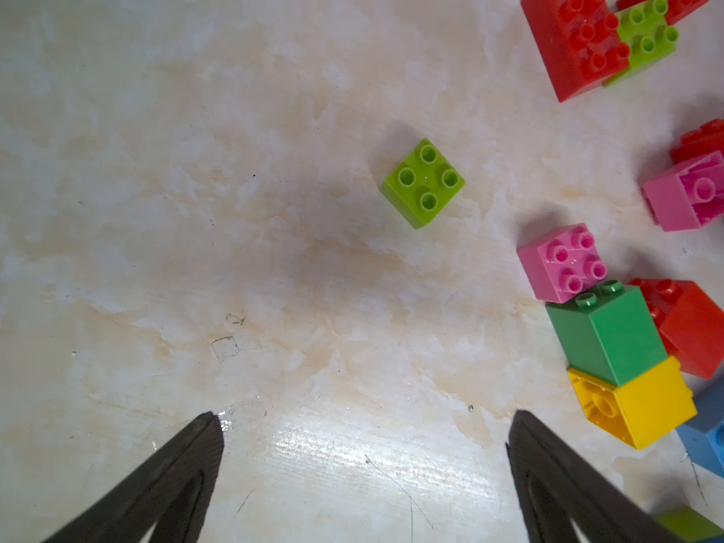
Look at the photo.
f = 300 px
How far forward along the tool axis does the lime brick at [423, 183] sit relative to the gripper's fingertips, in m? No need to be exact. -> 0.09
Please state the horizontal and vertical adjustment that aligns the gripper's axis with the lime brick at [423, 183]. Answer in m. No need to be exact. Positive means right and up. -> 0.03, 0.05
